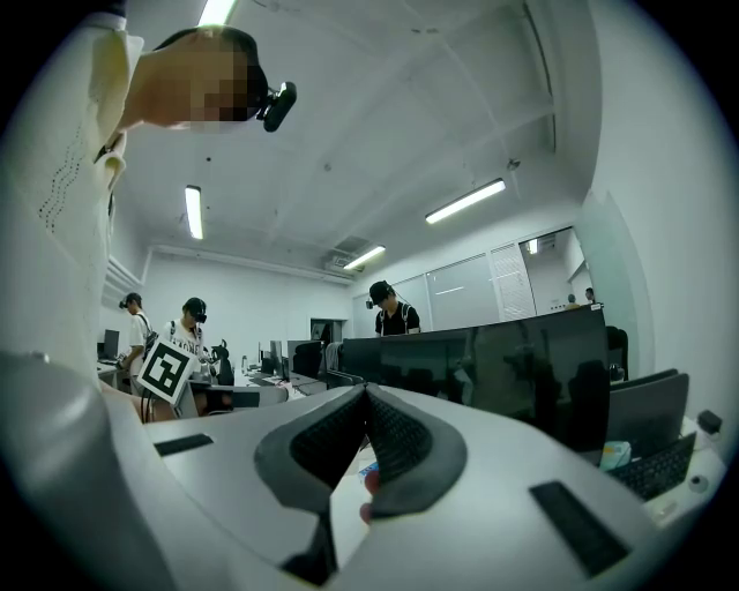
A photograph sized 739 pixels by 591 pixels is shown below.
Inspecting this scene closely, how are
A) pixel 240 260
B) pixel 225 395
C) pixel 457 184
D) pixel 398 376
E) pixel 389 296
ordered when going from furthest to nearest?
pixel 240 260 > pixel 457 184 > pixel 389 296 > pixel 398 376 > pixel 225 395

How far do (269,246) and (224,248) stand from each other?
985 millimetres

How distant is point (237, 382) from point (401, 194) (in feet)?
11.398

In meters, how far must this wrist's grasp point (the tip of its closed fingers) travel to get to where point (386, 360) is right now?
0.492

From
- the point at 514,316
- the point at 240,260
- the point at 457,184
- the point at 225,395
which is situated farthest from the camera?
the point at 240,260

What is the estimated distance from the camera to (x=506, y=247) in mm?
2190

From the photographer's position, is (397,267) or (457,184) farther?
(397,267)

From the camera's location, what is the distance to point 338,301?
476.7 centimetres

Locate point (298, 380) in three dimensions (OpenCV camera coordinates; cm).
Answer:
(-49.8, 59.1, 112.2)

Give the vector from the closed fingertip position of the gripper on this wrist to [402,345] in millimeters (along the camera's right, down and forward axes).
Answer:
(114, 100, 427)

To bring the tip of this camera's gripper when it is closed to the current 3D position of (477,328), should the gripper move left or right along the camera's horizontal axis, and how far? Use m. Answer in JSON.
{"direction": "right", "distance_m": 0.274}

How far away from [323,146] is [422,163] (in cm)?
142.4

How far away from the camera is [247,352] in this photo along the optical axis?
10.012ft

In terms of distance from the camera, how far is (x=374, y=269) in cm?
426.0

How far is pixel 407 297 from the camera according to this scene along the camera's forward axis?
136.78 inches

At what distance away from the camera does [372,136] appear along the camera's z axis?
177.5cm

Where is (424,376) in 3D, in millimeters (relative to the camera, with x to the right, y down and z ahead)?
(158, 225, 454)

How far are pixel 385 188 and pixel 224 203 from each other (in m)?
2.778

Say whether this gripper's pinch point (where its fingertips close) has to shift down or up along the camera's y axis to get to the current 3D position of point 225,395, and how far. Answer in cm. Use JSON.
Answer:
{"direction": "down", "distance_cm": 6.7}

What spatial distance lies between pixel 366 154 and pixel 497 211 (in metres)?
2.219

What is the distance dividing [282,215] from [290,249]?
4.071ft

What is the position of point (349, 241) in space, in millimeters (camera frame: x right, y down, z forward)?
(-464, -1342, 4070)

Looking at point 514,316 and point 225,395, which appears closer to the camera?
point 225,395

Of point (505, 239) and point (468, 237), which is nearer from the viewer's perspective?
point (505, 239)

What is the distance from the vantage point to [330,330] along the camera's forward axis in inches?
185.35

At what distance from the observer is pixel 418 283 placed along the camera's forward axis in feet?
10.832

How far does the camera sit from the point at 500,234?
2.249m
